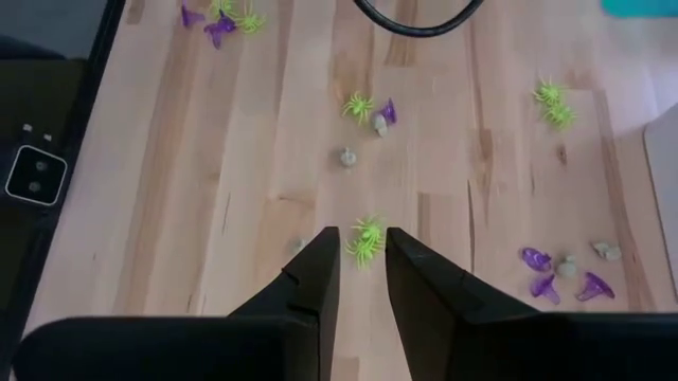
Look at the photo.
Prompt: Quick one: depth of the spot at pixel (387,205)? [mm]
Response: roughly 296 mm

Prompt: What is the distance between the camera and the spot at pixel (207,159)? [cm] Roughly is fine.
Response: roughly 32 cm

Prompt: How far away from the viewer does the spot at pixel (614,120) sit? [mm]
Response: roughly 310 mm

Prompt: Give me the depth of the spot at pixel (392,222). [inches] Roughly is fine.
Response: roughly 11 in

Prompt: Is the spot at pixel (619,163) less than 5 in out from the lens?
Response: no

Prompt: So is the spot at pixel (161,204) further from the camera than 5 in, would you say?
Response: yes

